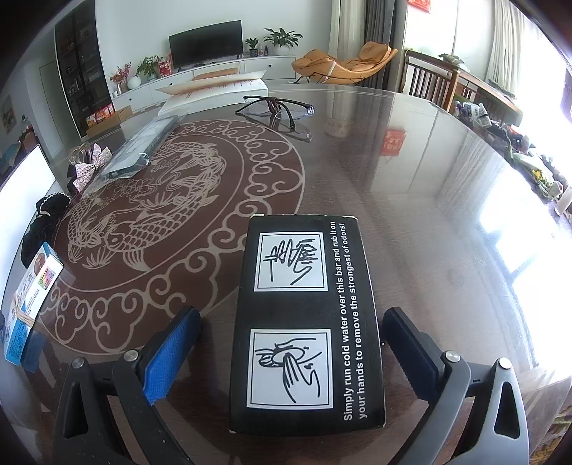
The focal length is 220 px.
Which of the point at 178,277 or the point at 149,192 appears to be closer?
the point at 178,277

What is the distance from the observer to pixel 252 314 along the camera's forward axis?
0.083 m

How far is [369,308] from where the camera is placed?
0.084m

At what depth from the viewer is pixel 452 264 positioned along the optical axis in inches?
5.24

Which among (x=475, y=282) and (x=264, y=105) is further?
(x=264, y=105)

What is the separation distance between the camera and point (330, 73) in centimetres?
136.2

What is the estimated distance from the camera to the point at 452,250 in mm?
141

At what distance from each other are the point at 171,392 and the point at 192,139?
27.7 cm

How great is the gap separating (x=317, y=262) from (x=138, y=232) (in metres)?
0.151

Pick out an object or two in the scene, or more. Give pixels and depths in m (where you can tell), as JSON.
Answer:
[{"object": "glass-topped table", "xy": [429, 186]}, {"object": "black box", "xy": [307, 318], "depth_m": 0.082}, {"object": "flat white box", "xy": [215, 89], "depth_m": 0.329}]

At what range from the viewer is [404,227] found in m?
0.155

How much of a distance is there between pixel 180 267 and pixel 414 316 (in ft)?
0.500

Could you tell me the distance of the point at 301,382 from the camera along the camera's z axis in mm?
67

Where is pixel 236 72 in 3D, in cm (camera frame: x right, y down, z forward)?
(-56.0, -182.7, 173.2)

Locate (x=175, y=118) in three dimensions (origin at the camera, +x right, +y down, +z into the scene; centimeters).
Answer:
(-18.6, -21.0, 28.2)

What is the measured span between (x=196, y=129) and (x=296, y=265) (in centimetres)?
28.1

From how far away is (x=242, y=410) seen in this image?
0.199 feet

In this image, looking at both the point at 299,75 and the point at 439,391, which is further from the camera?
the point at 299,75
